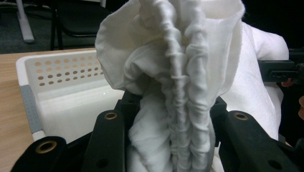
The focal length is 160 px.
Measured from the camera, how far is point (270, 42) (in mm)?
169

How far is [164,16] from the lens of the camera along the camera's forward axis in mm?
62

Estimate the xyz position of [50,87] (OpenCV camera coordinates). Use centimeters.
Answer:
(-20.1, 0.3, 30.5)

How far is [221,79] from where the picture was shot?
62mm

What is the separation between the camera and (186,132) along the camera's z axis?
6.4 cm

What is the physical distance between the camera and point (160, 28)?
6.3 cm

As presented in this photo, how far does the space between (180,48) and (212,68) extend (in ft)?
0.049

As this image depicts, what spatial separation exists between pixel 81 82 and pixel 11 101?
12.0 cm

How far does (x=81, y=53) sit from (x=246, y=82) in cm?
28.0

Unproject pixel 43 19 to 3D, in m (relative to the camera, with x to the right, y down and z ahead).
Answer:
(-1.087, -0.672, 1.543)

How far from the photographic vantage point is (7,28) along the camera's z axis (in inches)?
51.83

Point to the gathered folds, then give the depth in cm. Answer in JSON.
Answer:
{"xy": [172, 107], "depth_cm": 6.9}

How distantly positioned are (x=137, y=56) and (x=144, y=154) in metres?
0.045

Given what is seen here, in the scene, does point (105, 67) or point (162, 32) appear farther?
point (105, 67)

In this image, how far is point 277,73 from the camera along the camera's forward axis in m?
0.165

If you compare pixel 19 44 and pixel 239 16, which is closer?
pixel 239 16

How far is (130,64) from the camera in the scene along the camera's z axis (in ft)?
0.255

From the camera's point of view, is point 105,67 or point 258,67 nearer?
point 105,67
